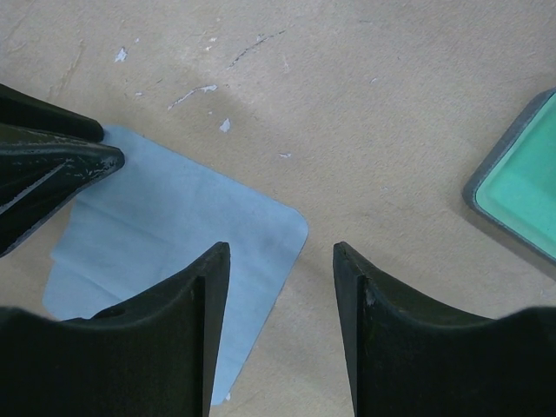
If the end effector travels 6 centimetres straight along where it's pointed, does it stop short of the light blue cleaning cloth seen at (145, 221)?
no

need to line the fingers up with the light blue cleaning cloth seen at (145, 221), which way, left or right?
Going by the photo, left.

